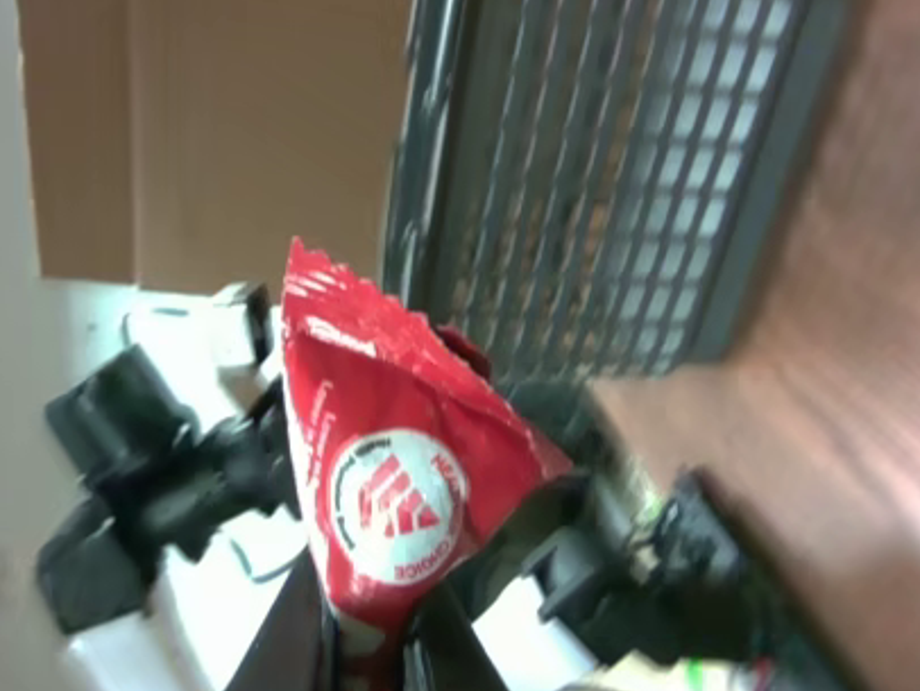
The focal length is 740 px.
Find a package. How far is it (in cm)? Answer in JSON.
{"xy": [418, 456], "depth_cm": 7.4}
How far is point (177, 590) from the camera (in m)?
0.468
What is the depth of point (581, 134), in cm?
51.6
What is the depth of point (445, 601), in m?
0.075
